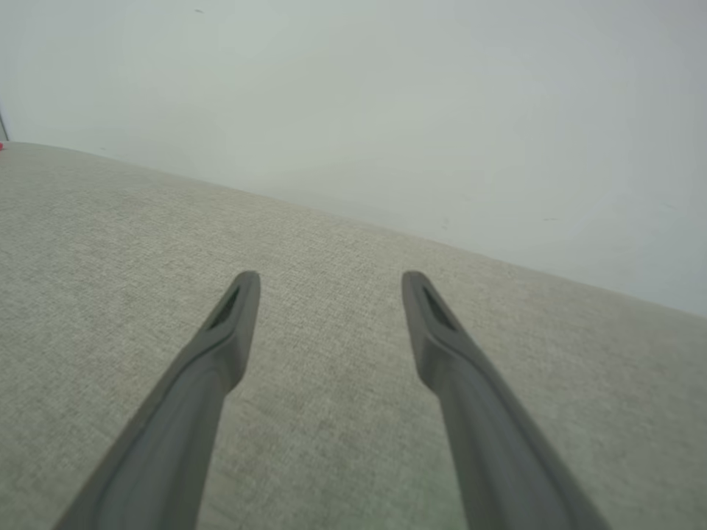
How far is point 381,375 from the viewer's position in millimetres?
159

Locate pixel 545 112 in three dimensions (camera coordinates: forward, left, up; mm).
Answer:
(375, -196, 157)

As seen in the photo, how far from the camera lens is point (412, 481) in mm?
121

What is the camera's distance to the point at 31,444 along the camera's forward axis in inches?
4.39

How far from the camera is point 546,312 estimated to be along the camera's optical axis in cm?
22.9

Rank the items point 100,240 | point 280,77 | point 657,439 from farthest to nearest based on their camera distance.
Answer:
point 280,77 > point 100,240 > point 657,439

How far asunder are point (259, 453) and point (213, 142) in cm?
55.1

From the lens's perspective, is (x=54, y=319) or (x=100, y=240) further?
(x=100, y=240)

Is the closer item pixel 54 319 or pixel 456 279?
pixel 54 319

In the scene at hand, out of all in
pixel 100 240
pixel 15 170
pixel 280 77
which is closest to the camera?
pixel 100 240

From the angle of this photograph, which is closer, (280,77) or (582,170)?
(582,170)

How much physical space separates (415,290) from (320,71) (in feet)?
1.428

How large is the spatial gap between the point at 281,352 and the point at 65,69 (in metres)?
0.822

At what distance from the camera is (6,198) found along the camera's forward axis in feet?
0.934

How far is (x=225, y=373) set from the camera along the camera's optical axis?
81 millimetres

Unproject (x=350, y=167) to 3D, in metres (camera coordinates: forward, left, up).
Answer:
(0.487, 0.004, 0.133)

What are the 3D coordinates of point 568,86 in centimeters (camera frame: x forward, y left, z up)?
(35.8, -21.0, 17.5)

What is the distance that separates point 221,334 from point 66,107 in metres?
0.893

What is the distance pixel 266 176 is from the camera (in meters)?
0.550

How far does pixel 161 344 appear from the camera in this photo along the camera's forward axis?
158 millimetres

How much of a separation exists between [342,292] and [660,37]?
1.200 ft

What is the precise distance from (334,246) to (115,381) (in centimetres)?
17.1

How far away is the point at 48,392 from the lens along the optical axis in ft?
0.423
